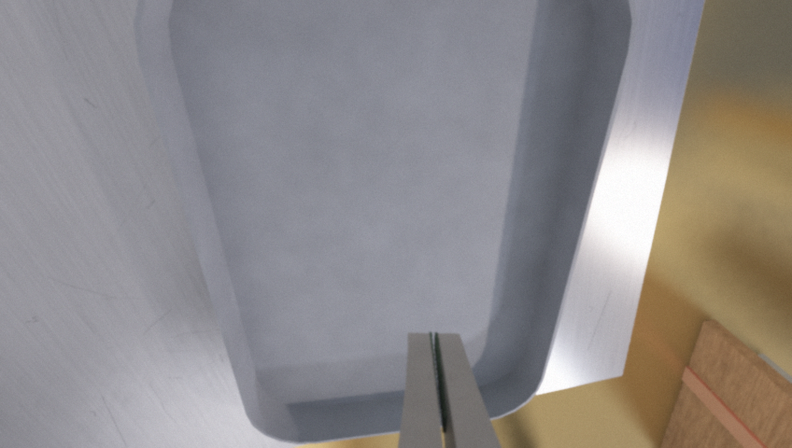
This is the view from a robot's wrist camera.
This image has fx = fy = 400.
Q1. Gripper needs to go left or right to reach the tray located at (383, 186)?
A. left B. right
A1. A

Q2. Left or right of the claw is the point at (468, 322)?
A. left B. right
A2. B

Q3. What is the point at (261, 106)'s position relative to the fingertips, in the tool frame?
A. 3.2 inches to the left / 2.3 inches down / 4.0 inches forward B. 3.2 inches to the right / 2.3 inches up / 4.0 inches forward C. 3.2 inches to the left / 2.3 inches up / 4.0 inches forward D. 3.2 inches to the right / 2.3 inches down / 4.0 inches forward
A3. C

